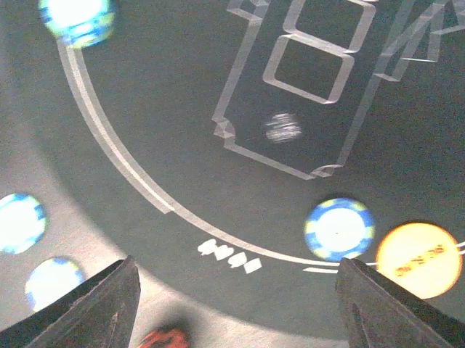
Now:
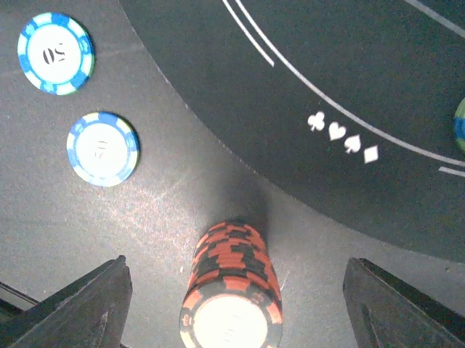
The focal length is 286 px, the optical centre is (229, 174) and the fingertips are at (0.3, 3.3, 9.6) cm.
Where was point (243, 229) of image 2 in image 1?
[170, 335]
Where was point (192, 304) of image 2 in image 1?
out of view
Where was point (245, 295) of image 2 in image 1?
out of view
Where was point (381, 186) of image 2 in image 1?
[267, 288]
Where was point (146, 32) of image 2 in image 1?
[78, 196]
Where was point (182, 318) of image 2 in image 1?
out of view
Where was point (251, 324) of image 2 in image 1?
out of view
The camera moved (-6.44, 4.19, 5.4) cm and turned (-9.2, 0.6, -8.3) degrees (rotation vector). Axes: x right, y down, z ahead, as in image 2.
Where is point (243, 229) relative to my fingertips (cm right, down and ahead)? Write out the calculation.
In image 1: (170, 335)
Lens distortion: small
Without the rotation = (170, 335) rotated by (9.2, -0.6, 8.3) degrees = (153, 270)
Disparity in x = 153 - 243 = -90 px
Pixels from centre = 153 - 229 = -76 px
Depth = (focal length * move right - pixels from centre * move ahead) / disparity = (286 * (-6.44) - (-76) * 5.4) / (-90) = (-1841.84 - (-410.4)) / (-90) = -1431.44 / (-90) = 15.9 cm
Right of the camera = (x - centre x) * depth / focal length = (243 - 229) * 15.9 / 286 = 0.8 cm
Down from the camera = (y - centre y) * depth / focal length = (229 - 174) * 15.9 / 286 = 3.1 cm
From the fingertips = (right, down, depth) - fingertips = (0.8, 3.1, 15.9) - (0.3, 3.3, 9.6) = (0.5, -0.2, 6.3) cm
Between the fingers? no
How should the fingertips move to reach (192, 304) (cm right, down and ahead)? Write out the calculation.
In image 1: out of view, so can't triangulate
Depth by eye: about 10.8 cm
Right of the camera = (x - centre x) * depth / focal length = (192 - 229) * 10.8 / 286 = -1.4 cm
Down from the camera = (y - centre y) * depth / focal length = (304 - 174) * 10.8 / 286 = 4.9 cm
From the fingertips = (right, down, depth) - fingertips = (-1.4, 4.9, 10.8) - (0.3, 3.3, 9.6) = (-1.7, 1.6, 1.2) cm
Between the fingers? no
